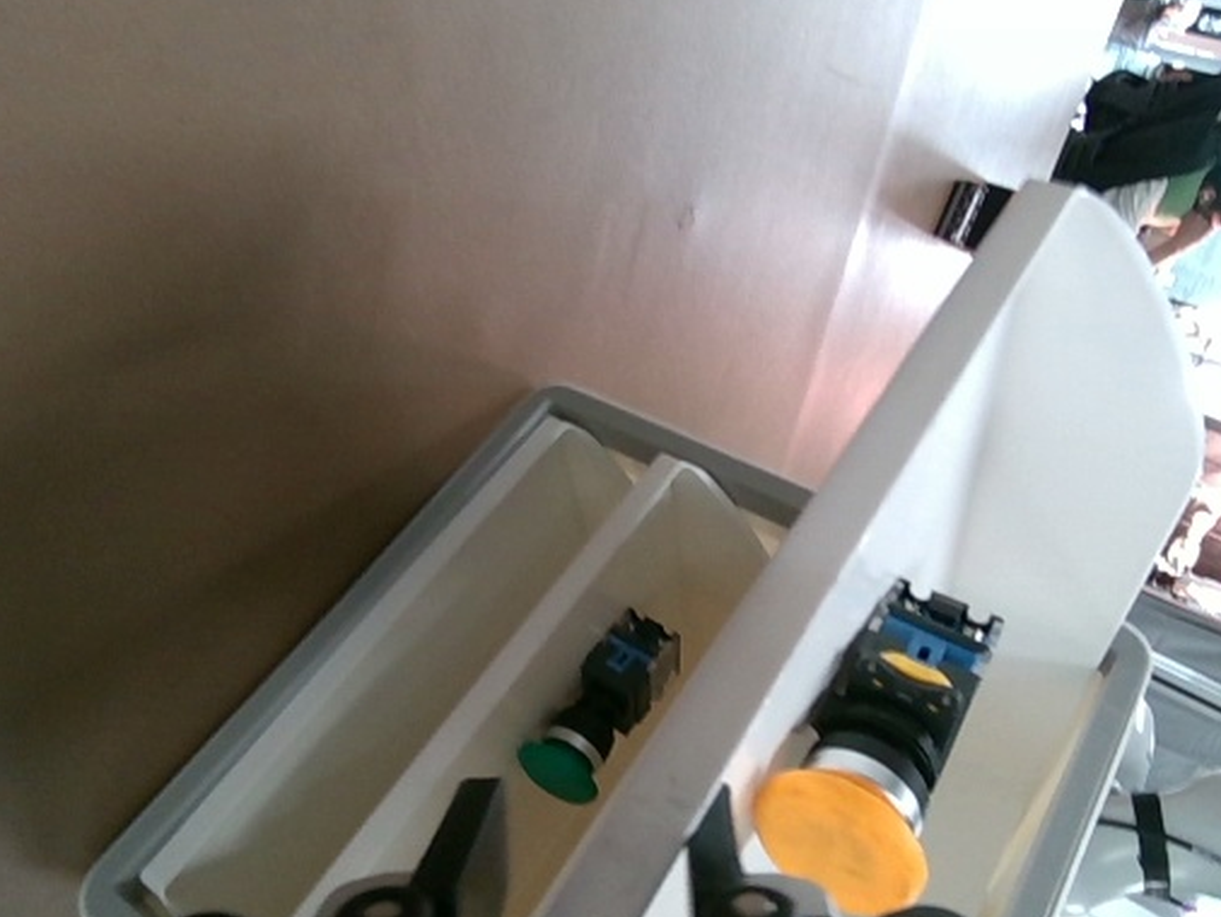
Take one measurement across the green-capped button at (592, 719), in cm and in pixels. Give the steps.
True span ≈ 8.6 cm
Edge pixels: (546, 789), (655, 624)
Span in the image = √((655 − 546)² + (789 − 624)²) = 198 px
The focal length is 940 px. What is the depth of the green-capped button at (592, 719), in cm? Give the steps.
Depth = focal length × true span ÷ span in the image = 940 × 8.6 ÷ 198 = 40.8 cm
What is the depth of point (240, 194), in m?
0.273
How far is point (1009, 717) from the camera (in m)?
0.352
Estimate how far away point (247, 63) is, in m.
0.258
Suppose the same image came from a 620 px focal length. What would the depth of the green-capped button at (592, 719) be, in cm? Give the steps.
Depth = focal length × true span ÷ span in the image = 620 × 8.6 ÷ 198 = 26.9 cm
